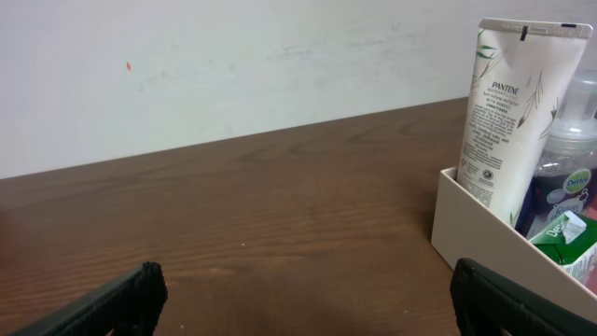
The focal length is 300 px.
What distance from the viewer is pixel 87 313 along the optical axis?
0.062m

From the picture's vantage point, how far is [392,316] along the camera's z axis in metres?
0.255

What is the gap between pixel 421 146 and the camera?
0.499 m

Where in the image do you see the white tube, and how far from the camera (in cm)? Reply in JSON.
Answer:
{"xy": [508, 121], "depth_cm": 20.6}

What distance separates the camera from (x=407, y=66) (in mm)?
595

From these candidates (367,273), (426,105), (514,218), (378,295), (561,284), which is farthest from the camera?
(426,105)

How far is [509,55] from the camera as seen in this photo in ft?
0.651

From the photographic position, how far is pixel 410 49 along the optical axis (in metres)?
0.579

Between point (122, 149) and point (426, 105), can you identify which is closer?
point (122, 149)

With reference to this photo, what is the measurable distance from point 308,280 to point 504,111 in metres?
0.219

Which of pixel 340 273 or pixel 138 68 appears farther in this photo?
pixel 138 68

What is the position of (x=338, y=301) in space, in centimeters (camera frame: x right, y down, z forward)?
(3.1, 12.0, 27.4)

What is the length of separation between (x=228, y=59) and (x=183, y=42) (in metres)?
0.077

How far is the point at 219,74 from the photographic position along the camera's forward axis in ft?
1.777

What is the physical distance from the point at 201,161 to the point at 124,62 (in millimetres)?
207

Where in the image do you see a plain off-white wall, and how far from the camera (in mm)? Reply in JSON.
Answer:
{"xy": [233, 56], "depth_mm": 530}

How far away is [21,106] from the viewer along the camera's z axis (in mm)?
513

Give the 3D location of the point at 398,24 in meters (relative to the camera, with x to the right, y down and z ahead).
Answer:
(0.174, -0.264, 0.552)

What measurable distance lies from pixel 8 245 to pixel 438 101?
0.761 meters
